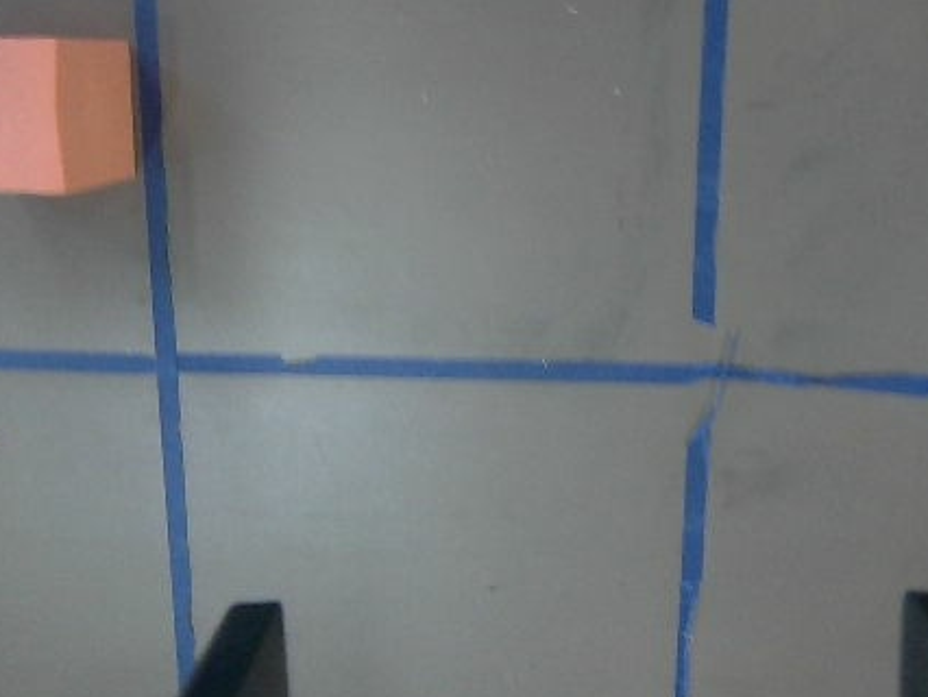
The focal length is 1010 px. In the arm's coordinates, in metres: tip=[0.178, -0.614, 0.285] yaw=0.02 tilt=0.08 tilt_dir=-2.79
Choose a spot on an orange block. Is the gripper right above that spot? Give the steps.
Orange block: pixel (20, 114)
Going straight down, the gripper lands at: (596, 302)
Offset right in the picture ≈ -0.220 m
Offset up in the picture ≈ 0.087 m
Picture right, in the arm's axes = (cos(yaw), sin(yaw)) = (cos(0.02), sin(0.02)) = (1.000, 0.020)
Picture up, in the arm's axes = (-sin(yaw), cos(yaw)) = (-0.020, 1.000)
Move = offset right × picture right + offset up × picture up = -0.220 × (1.000, 0.020) + 0.087 × (-0.020, 1.000) = (-0.222, 0.083) m
Goal = tip + move = (0.178, -0.614) + (-0.222, 0.083) = (-0.044, -0.531) m
Distance to move = √((-0.222)² + 0.083²) = 0.237 m
Lined up (within 0.02 m)? 0.237 ≥ 0.02, so no
